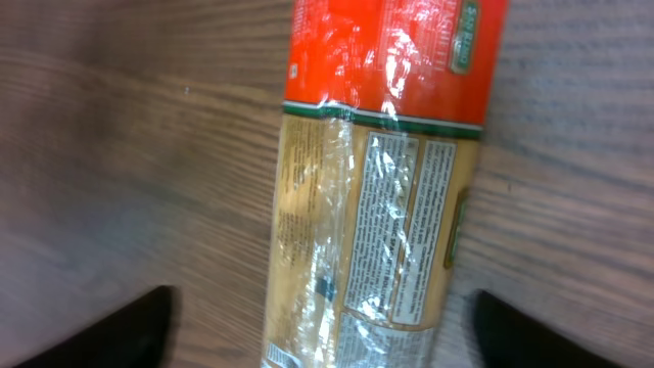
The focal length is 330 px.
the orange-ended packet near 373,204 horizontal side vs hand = right
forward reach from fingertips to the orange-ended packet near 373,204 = 4.0 centimeters
